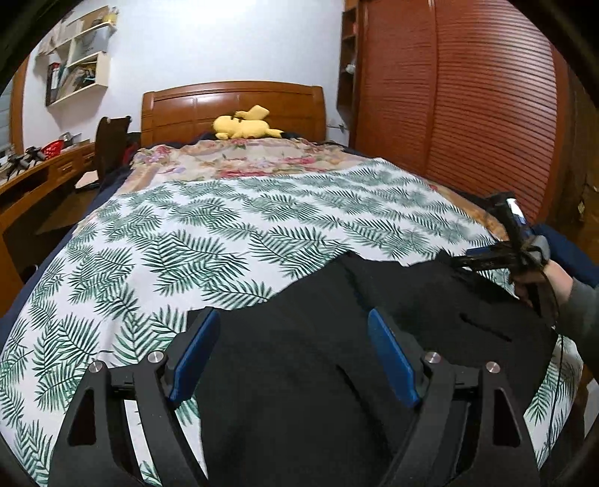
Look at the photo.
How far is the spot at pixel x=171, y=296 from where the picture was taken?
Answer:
about 0.283 meters
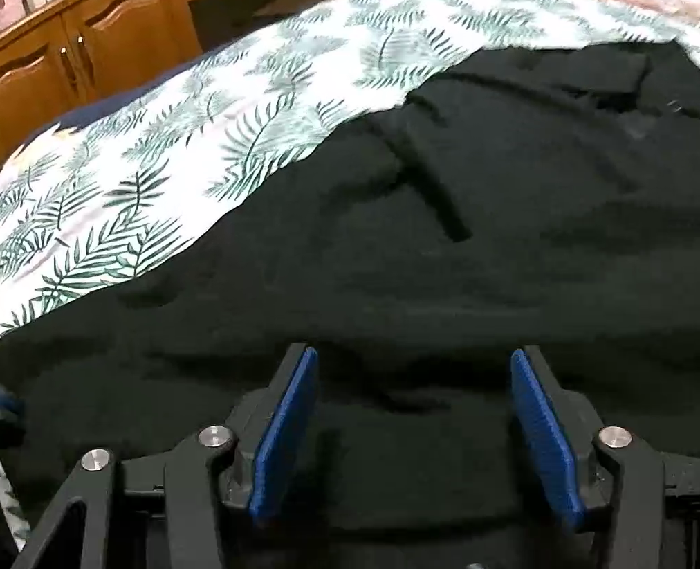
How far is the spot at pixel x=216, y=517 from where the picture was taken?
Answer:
about 0.064 meters
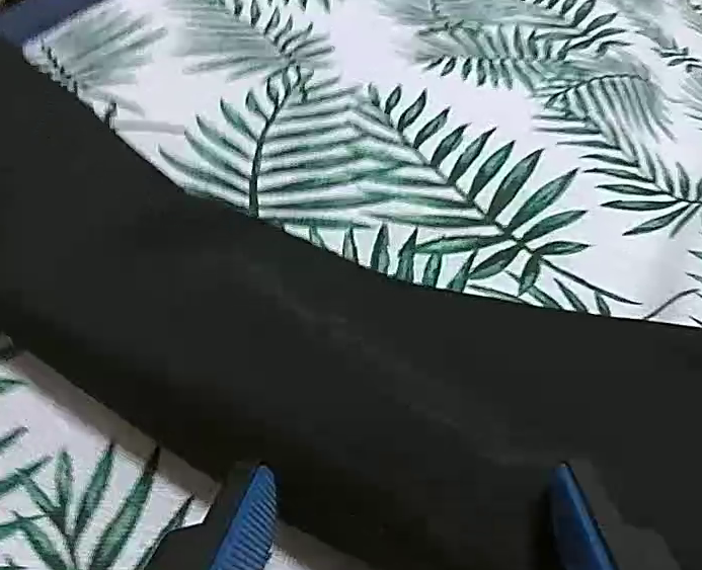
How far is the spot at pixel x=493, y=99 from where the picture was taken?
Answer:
about 0.234 meters
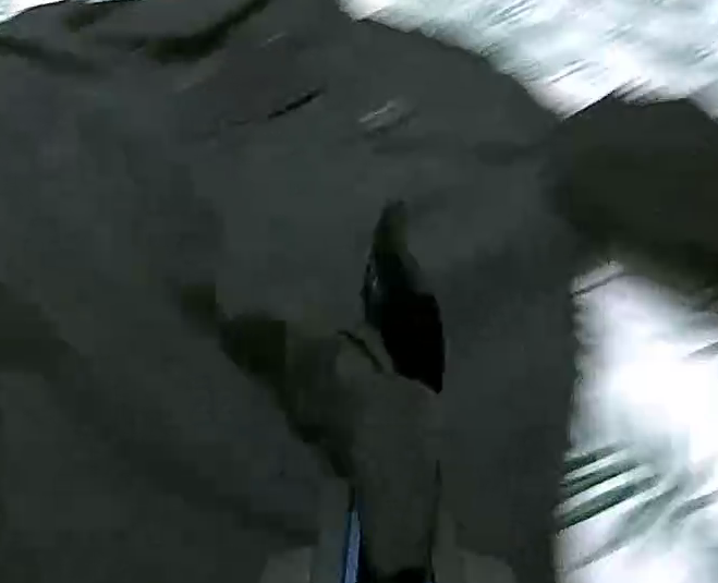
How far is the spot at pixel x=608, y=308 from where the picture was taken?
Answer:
about 0.272 meters
